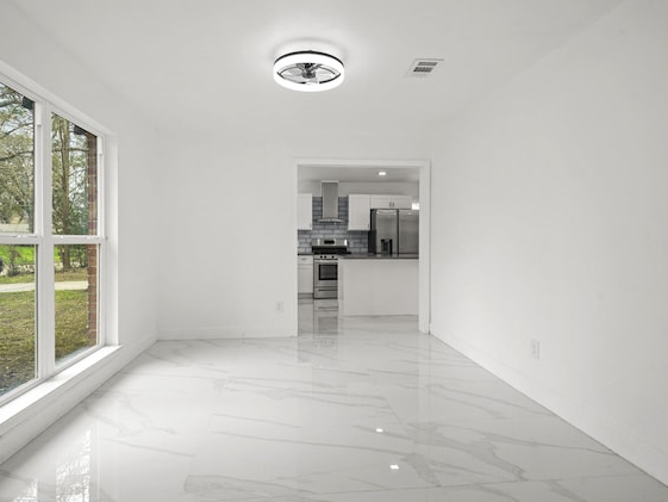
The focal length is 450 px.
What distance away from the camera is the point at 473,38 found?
9.01 ft

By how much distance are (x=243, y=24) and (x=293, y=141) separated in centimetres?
258

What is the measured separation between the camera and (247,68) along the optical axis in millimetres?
3205

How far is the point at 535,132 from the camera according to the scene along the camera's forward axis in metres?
3.14

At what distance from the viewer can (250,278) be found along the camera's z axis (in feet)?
16.7

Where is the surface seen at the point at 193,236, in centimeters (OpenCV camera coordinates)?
(-157, -16, 500)

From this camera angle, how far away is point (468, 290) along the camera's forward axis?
4.31 m

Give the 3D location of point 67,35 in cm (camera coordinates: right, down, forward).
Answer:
(-157, -127, 263)

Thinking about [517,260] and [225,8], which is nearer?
[225,8]

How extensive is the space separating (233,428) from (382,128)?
138 inches

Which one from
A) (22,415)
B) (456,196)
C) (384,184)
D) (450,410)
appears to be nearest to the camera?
(22,415)

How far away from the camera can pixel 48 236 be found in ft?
8.95

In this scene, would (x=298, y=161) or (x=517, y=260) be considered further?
(x=298, y=161)

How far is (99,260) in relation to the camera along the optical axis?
3.69 metres

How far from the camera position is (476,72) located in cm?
330

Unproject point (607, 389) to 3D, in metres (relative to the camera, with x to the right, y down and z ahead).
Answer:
(1.46, 0.74, 2.47)

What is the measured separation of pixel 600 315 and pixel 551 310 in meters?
0.46

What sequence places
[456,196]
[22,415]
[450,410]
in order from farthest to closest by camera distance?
[456,196], [450,410], [22,415]

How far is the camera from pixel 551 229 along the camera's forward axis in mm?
2965

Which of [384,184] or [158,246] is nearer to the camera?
[158,246]

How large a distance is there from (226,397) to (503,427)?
1806 mm

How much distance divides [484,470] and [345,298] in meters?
4.42

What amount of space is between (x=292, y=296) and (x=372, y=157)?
1830 millimetres
